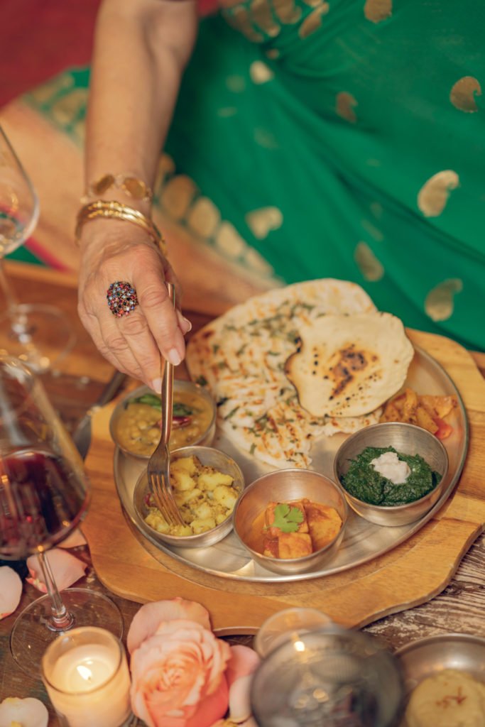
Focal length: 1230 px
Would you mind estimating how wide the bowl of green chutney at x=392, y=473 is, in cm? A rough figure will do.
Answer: About 9 centimetres.
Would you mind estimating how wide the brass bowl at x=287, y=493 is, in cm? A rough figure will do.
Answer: About 9 centimetres.
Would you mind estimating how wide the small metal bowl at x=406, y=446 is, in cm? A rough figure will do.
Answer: About 10 centimetres.
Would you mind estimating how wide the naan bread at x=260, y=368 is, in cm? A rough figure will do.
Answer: About 17 centimetres.
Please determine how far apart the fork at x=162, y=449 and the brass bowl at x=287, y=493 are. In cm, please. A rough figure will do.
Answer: About 11 centimetres.
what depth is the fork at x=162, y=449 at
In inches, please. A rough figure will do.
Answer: About 40 inches.
